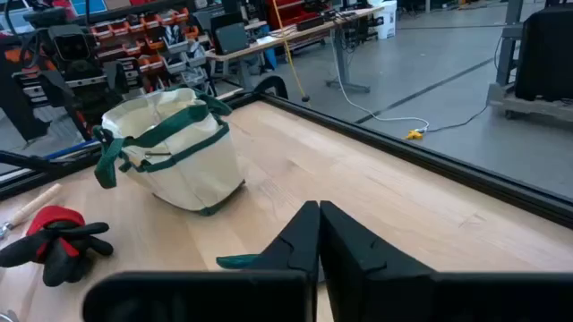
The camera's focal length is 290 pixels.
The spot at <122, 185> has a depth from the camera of 54.0 cm.
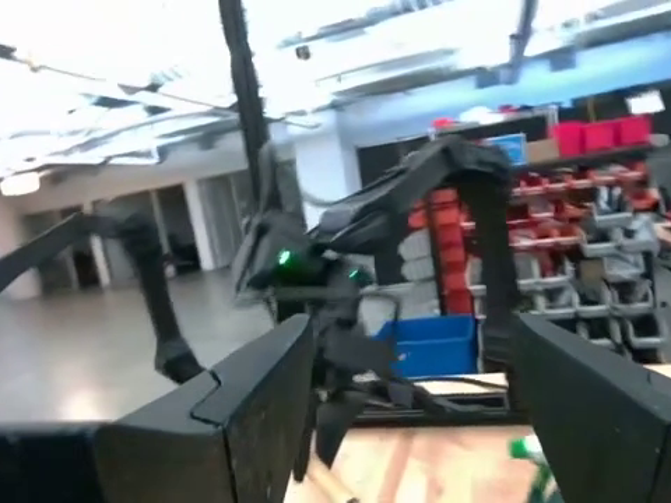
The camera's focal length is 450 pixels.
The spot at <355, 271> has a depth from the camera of 46.9 cm.
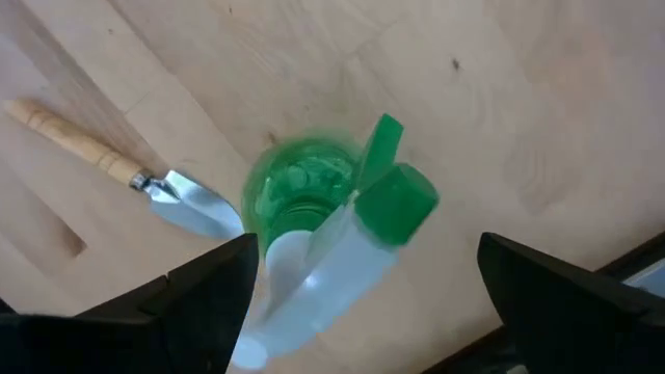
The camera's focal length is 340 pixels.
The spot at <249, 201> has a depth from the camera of 25.5 cm.
